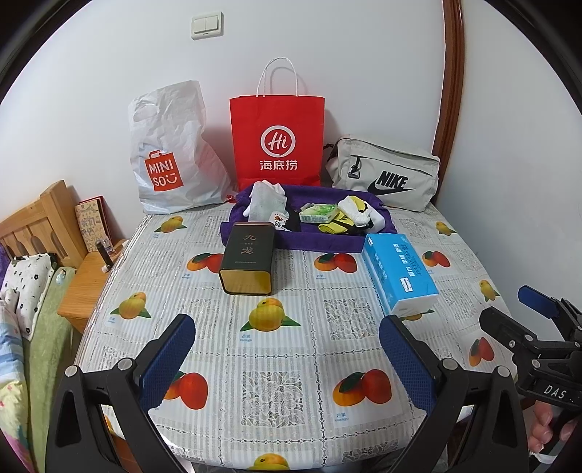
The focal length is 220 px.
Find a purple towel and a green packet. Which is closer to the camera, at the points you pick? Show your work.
Purple towel: pixel (310, 238), depth ~ 43.0 cm
Green packet: pixel (312, 212), depth ~ 47.6 cm
Comparison: 43.0 < 47.6
Closer to the camera: purple towel
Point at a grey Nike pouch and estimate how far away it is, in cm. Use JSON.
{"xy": [401, 173], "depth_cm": 53.8}
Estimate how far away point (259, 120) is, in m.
0.465
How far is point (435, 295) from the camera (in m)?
0.300
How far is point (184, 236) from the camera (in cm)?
46.8
